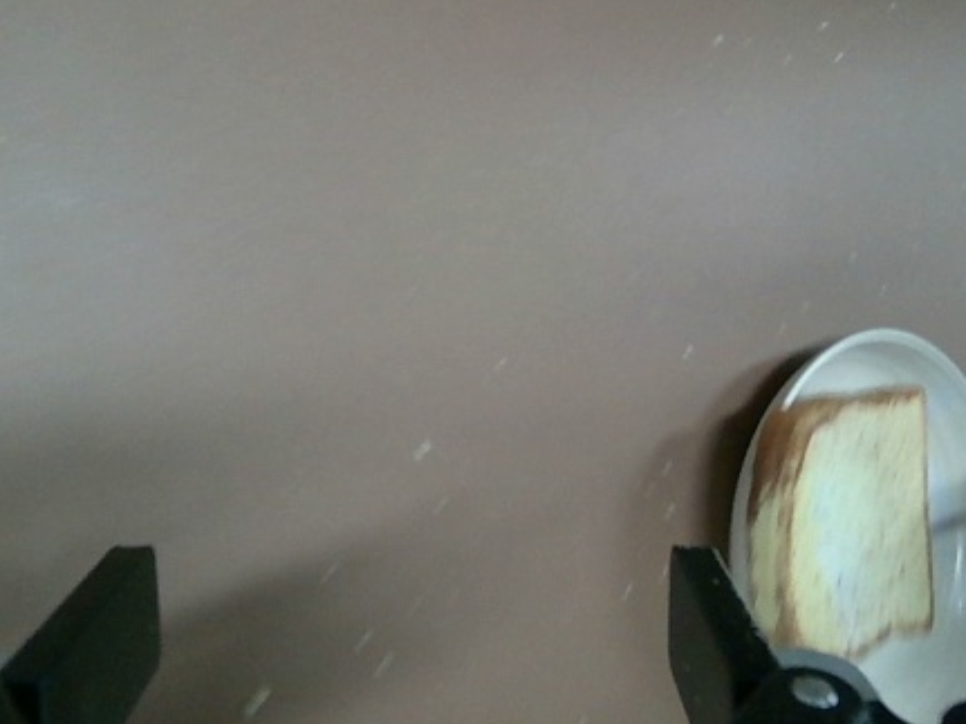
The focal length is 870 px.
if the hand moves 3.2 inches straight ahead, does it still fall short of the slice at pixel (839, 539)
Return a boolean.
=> True
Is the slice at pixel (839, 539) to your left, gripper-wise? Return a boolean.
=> False
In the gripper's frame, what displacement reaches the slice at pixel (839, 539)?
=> Right 6.5 inches, down 3.3 inches and forward 7.7 inches
